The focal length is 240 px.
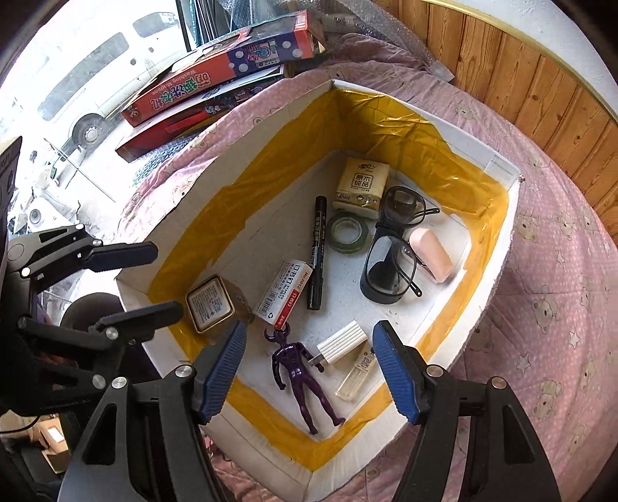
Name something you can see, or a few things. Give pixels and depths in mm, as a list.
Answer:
- black marker [317, 253]: 250 mm
- small tin [211, 303]: 207 mm
- green tape roll [350, 232]: 261 mm
- white box [498, 247]: 131 mm
- white plug [342, 344]: 204 mm
- pink eraser [431, 254]: 209 mm

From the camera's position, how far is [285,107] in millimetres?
198

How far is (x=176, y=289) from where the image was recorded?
0.23m

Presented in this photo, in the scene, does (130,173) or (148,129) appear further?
(130,173)

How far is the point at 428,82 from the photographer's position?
37.1 cm

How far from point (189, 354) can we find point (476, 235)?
1.015 feet

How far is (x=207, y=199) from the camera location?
0.20 m

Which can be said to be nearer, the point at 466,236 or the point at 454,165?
the point at 454,165

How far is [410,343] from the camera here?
0.21m

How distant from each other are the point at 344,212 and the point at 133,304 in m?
0.24

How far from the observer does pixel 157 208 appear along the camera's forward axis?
0.34 m

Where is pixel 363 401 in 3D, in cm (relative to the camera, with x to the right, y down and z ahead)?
(5.3, 13.5, 19.8)

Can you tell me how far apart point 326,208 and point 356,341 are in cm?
15.4

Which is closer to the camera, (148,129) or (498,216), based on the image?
(498,216)

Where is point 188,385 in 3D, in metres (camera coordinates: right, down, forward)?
(-0.042, 0.043, 0.068)

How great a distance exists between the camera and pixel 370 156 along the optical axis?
28.0cm

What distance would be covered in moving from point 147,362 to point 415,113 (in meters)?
0.38

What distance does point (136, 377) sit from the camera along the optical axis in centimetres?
17.8
